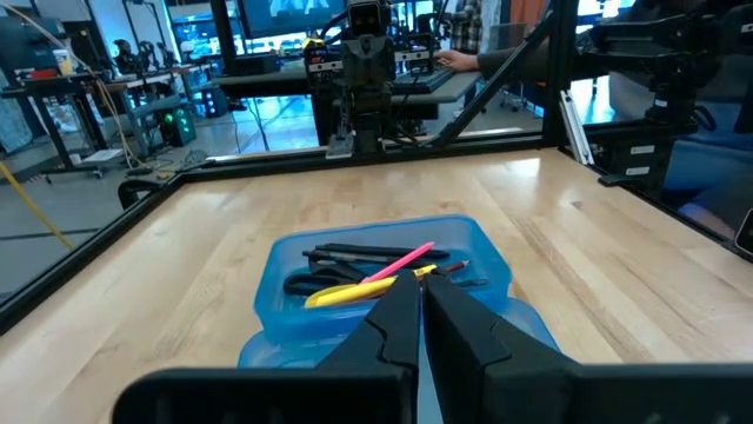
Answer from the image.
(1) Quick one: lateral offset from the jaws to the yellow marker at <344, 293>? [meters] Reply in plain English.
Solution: Approximately 0.042 m left.
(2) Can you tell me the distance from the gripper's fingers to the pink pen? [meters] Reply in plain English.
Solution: It measures 0.278 m.
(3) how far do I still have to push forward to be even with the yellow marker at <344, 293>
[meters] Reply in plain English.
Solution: About 0.197 m along the axis.
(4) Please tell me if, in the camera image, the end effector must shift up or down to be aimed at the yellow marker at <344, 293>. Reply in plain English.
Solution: Needs to go down.
